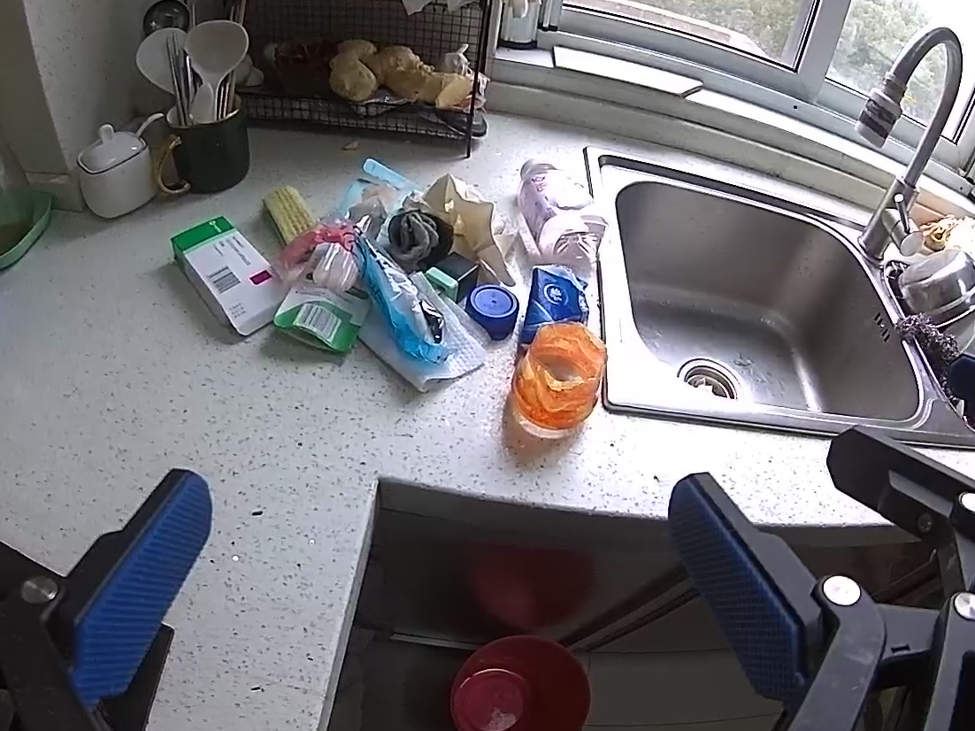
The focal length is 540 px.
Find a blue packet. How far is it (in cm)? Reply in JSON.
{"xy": [552, 296], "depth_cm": 41.8}
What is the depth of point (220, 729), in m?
0.216
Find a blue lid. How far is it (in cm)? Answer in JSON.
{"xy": [492, 310], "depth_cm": 42.1}
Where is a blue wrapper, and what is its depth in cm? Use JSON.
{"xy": [402, 296], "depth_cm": 39.6}
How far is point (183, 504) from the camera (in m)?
0.100
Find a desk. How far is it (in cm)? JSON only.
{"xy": [92, 394], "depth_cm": 36.2}
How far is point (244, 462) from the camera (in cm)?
33.9
